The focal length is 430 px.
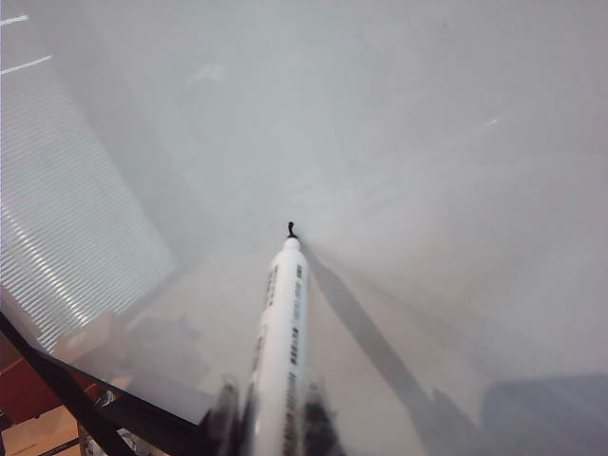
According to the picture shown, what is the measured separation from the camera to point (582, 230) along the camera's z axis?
114mm

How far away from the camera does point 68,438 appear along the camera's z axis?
1.512 metres

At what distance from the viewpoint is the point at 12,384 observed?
1.603 m

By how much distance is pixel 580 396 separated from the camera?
5.52 inches

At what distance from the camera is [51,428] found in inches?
62.08
